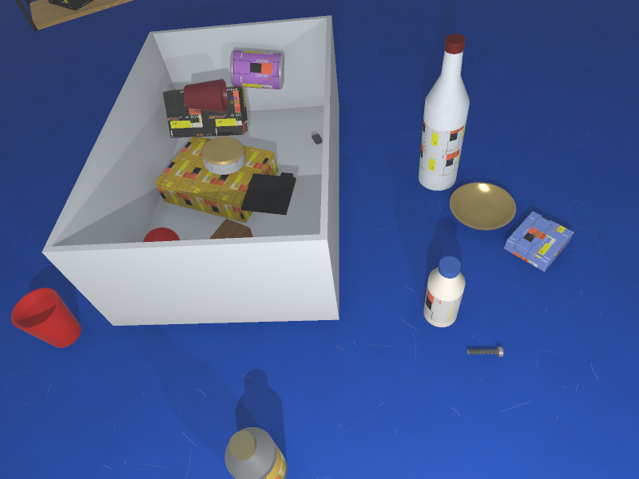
**Along the viewing direction, how far away is the tile located at (268,194)? Round it. Tell me briefly.**
About 89 centimeters from the camera.

**For this image, is the camera closer to the bolt located at (491,351) or not, when compared with the bottle located at (255,456)? Reply YES or NO.**
NO

**Distance from camera to the spot at pixel (318,389): does it exceed 150 centimeters? Reply YES or NO.**
NO

**Estimate depth: the box located at (204,119). Round it. Tell me briefly.**
That's 99 centimeters.

**In this image, which is closer: the spot at pixel (226,12) or the spot at pixel (49,421)? Tell me briefly.**
The spot at pixel (49,421) is closest.

